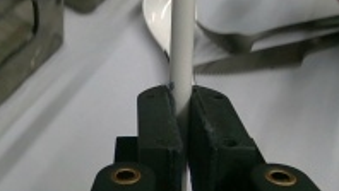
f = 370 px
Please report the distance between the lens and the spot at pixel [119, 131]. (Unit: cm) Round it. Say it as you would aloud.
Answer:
twenty-two centimetres
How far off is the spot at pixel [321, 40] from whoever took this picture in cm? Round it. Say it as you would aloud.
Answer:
thirty-two centimetres
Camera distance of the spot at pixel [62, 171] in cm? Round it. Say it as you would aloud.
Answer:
twenty centimetres
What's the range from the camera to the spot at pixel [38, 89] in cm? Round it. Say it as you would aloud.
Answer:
twenty-three centimetres
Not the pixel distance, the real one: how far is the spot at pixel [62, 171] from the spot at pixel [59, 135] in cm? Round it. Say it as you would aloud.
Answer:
two centimetres
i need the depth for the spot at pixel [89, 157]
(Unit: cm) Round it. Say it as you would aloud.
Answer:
twenty-one centimetres
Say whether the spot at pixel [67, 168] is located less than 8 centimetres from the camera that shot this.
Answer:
nope
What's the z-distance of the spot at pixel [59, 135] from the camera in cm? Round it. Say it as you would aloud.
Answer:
twenty-one centimetres
